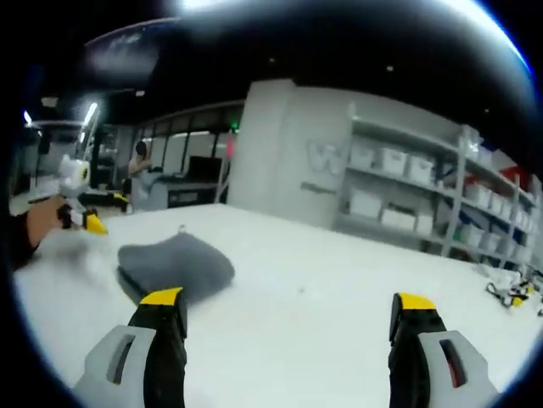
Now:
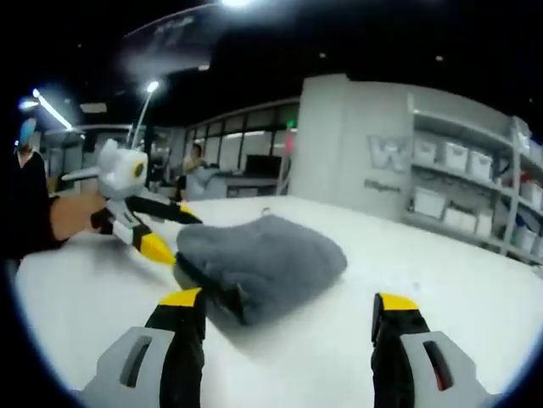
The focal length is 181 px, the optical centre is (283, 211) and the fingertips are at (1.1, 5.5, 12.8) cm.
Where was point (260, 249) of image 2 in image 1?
[169, 263]
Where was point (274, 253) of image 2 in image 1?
[176, 267]
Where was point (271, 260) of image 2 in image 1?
[173, 272]
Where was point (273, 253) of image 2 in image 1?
[175, 267]
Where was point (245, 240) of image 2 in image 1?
[161, 255]
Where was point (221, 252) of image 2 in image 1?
[144, 266]
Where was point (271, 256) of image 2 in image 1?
[173, 269]
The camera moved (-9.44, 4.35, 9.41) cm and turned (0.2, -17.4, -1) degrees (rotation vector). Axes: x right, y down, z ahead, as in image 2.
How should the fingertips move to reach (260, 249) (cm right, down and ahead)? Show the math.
In image 1: (169, 263)
Lens distortion: too large to triangulate
Depth by eye: about 18.1 cm
Right of the camera = (x - centre x) * depth / focal length = (260 - 283) * 18.1 / 181 = -2.3 cm
Down from the camera = (y - centre y) * depth / focal length = (249 - 211) * 18.1 / 181 = 3.8 cm
From the fingertips = (right, down, depth) - fingertips = (-2.3, 3.8, 18.1) - (1.1, 5.5, 12.8) = (-3.4, -1.7, 5.3) cm
Would closing now pinch that exact spot? no
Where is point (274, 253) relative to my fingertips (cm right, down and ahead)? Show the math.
In image 1: (176, 267)
Lens distortion: too large to triangulate
Depth by eye: about 17.6 cm
Right of the camera = (x - centre x) * depth / focal length = (274 - 283) * 17.6 / 181 = -0.9 cm
Down from the camera = (y - centre y) * depth / focal length = (253 - 211) * 17.6 / 181 = 4.1 cm
From the fingertips = (right, down, depth) - fingertips = (-0.9, 4.1, 17.6) - (1.1, 5.5, 12.8) = (-2.0, -1.4, 4.8) cm
Would closing now pinch that exact spot? no
